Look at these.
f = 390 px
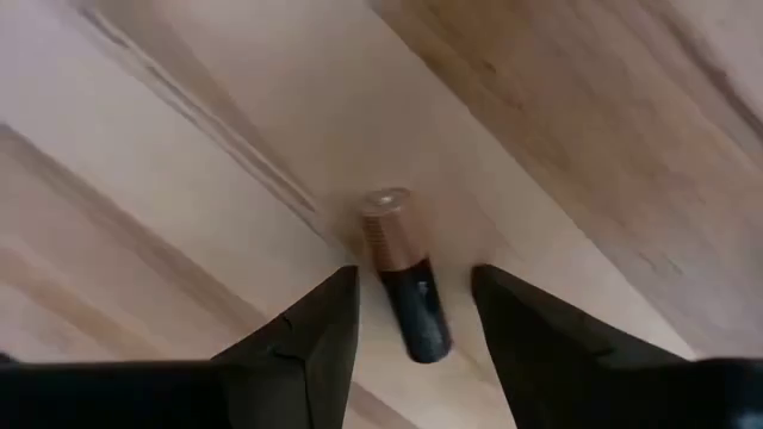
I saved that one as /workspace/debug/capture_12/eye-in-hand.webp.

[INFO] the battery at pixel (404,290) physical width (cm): 1.4
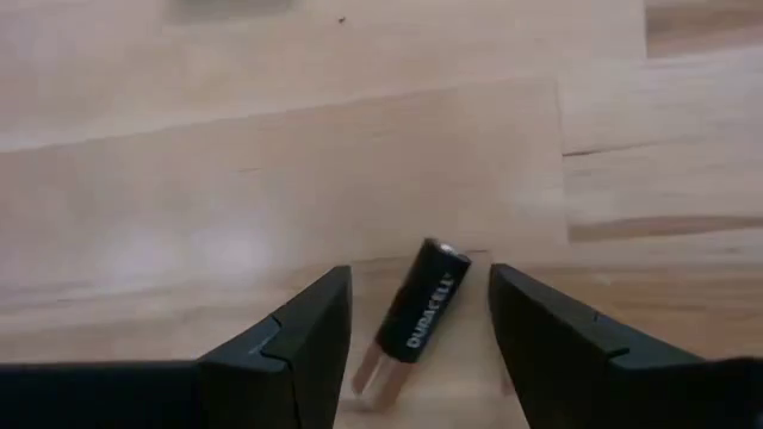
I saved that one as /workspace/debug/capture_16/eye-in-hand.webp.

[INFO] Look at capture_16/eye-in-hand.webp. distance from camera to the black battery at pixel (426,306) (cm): 11.1
